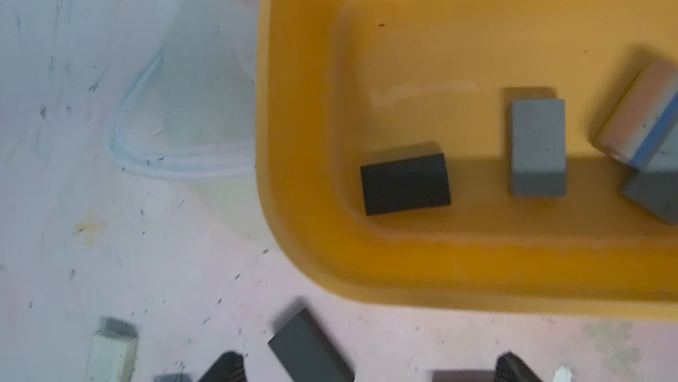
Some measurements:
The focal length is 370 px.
The real-world width of the dark grey eraser near x=538, y=116 is close to 25 mm.
Along the camera's viewing axis, the grey-blue eraser near x=671, y=180 is 167 mm out.
